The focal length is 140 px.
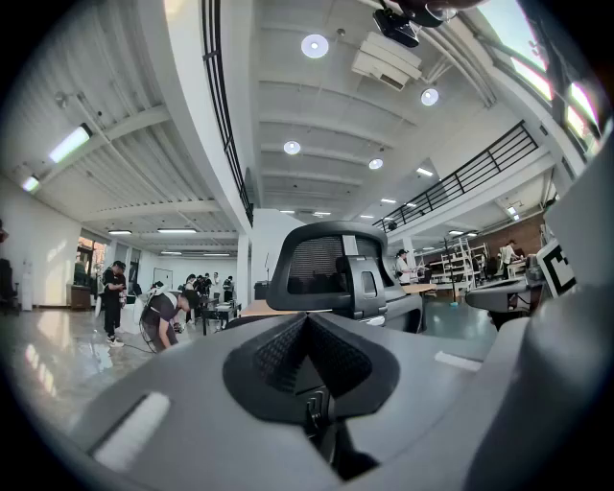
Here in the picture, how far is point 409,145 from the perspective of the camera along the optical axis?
163.40 inches

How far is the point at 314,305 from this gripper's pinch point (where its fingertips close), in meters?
0.14

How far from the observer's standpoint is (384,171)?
5852mm

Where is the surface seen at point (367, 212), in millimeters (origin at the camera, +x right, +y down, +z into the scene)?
(3866, -1989, 8601)

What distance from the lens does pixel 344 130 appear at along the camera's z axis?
413.3 centimetres

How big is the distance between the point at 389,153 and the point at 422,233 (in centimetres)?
359.7

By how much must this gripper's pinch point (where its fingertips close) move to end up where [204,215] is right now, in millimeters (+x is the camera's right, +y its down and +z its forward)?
(-2297, -700, 2732)

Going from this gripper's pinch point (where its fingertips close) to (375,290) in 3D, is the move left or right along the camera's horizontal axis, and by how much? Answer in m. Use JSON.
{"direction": "right", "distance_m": 0.111}

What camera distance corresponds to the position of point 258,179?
5024 millimetres

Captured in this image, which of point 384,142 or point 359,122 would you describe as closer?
point 359,122

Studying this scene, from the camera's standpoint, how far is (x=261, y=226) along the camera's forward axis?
14.938ft

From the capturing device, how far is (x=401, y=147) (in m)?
4.50

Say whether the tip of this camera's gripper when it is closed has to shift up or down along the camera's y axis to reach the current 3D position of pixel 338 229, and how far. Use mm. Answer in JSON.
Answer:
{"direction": "up", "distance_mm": 84}

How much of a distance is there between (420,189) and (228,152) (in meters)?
8.51

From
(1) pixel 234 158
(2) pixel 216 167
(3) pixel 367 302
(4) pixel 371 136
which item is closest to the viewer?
(3) pixel 367 302

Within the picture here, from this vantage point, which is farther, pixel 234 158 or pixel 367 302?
pixel 234 158

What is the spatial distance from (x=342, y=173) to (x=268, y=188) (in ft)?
12.23

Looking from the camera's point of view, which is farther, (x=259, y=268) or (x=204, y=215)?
(x=259, y=268)

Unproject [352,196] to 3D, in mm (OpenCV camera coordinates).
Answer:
(2788, -2902, 8303)

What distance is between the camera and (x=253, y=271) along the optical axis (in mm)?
4198

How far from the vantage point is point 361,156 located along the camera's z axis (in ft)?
17.68

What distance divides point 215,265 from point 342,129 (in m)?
6.86

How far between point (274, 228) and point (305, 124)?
11.791ft

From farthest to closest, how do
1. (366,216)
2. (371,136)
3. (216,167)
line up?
(366,216) → (371,136) → (216,167)

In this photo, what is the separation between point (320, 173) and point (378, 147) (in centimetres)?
273.6

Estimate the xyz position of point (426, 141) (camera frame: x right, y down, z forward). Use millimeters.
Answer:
(4085, -3502, 3456)

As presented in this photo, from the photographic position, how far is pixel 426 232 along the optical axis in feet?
14.48
